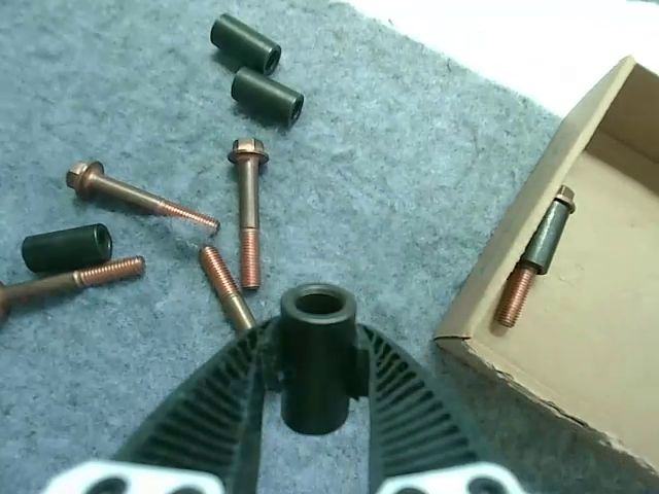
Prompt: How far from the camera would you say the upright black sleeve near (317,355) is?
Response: 11.2 cm

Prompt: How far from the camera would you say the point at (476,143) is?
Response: 25.2 cm

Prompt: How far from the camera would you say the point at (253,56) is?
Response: 24.3 cm

